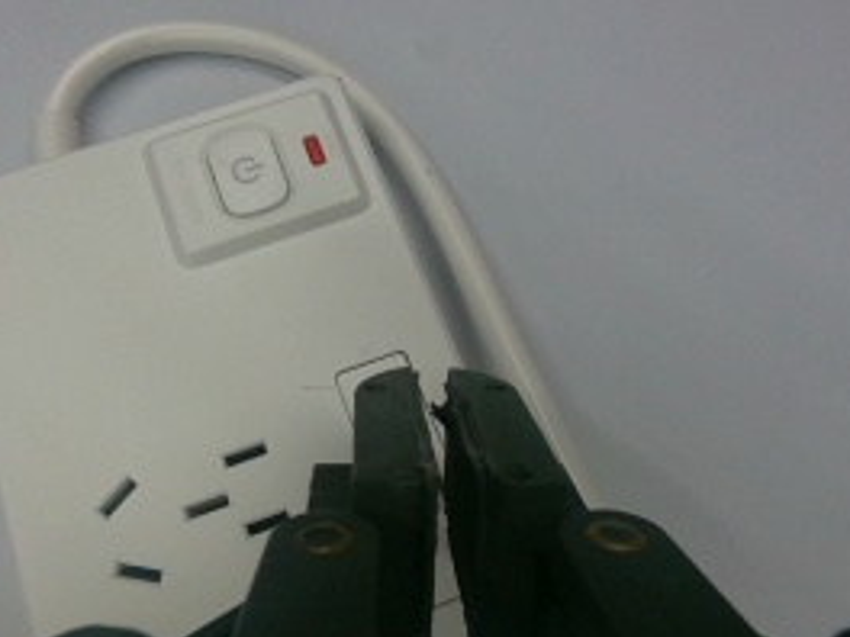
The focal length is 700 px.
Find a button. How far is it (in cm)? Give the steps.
Location: (243, 168)
Edge pixels: (218, 181), (279, 161)
Apparent span = √((279 − 218)² + (181 − 161)²) = 64 px
Real span ≈ 1.2 cm
Distance from the camera = focal length × real span ÷ apparent span = 700 × 1.2 ÷ 64 = 13.1 cm
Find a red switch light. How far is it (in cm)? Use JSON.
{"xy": [310, 139], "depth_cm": 13.7}
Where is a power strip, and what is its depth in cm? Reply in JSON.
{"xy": [191, 287], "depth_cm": 13.2}
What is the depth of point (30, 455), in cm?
12.5
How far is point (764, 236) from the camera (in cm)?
16.0
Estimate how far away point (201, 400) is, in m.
0.13
